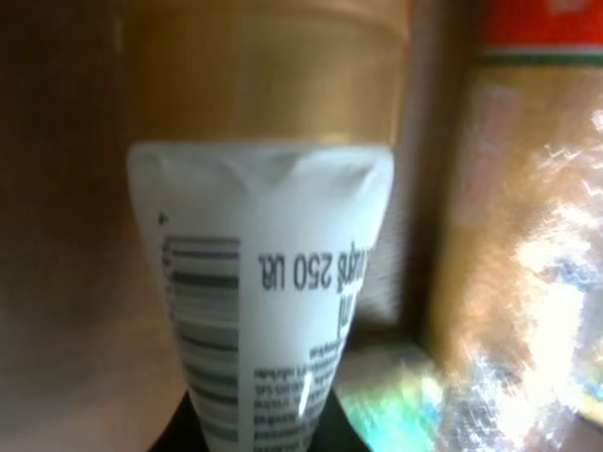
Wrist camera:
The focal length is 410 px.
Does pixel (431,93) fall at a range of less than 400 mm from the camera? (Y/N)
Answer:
Y.
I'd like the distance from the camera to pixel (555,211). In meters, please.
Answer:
0.153 m.
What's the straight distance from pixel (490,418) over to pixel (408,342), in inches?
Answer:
1.9 in.
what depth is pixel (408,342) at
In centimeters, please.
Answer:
19.2 cm.
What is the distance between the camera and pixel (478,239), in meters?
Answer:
0.161 m.
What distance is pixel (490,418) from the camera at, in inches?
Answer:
7.5 in.
